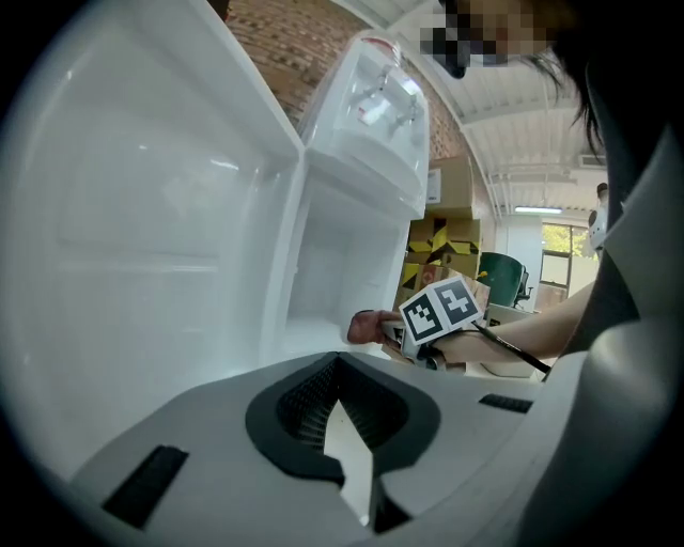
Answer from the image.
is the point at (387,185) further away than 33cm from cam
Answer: No
